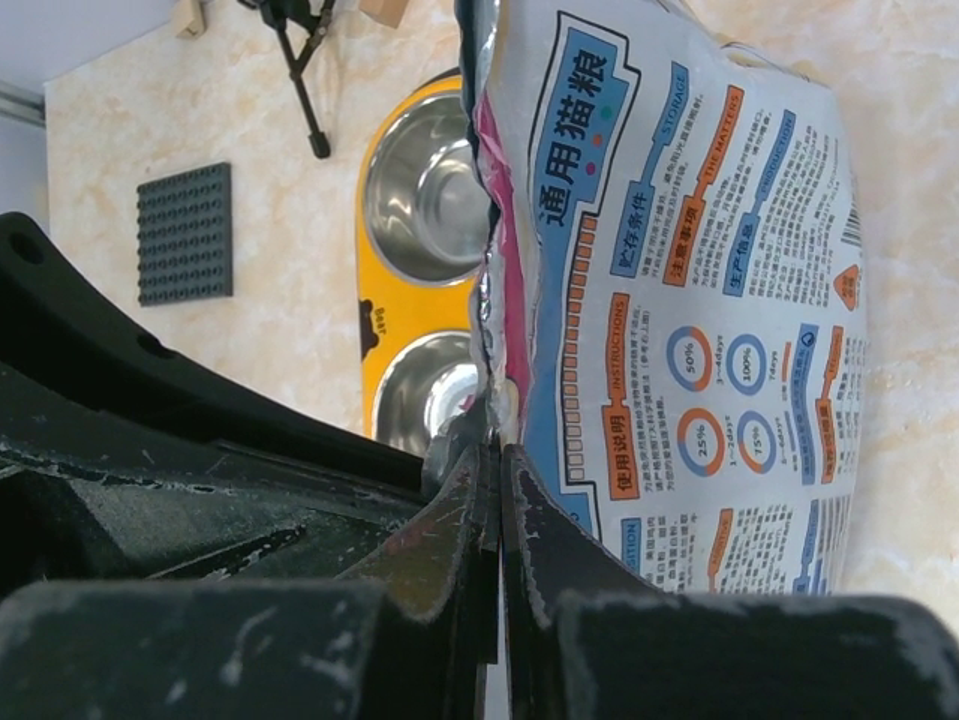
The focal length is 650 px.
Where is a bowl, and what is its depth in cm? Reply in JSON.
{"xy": [424, 201], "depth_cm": 50.6}
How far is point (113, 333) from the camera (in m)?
0.142
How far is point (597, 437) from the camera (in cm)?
18.9
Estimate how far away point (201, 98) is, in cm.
63.8
